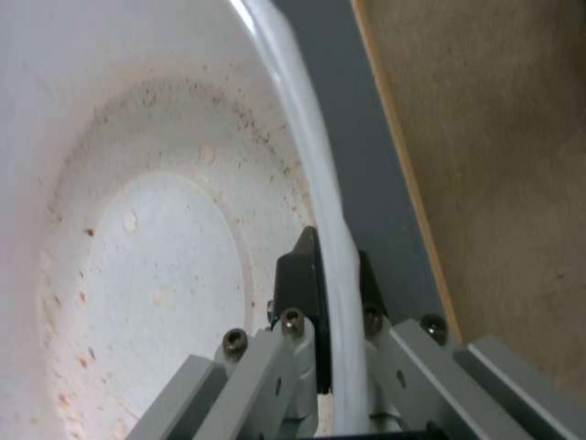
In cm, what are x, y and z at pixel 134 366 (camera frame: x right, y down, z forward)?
(-9.9, 6.9, 18.5)

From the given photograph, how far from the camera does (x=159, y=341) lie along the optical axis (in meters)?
0.183

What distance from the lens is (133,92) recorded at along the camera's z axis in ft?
0.590

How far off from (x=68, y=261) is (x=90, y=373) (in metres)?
0.057

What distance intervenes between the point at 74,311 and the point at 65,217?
0.047m

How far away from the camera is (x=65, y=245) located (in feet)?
0.636

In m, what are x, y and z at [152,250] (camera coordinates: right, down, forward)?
(-0.088, 0.014, 0.186)

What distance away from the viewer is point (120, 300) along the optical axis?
190 mm

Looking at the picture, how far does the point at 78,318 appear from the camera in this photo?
0.192 m

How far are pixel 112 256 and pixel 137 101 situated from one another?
0.250 feet

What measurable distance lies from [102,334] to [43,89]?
0.115 meters

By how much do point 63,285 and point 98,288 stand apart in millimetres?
24

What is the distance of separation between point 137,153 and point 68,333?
3.89 inches

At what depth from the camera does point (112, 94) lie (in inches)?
7.09

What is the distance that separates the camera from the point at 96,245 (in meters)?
0.194

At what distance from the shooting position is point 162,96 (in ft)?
0.581

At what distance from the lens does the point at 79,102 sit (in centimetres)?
17.8

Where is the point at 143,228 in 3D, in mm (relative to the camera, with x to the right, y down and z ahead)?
(-95, 4, 188)
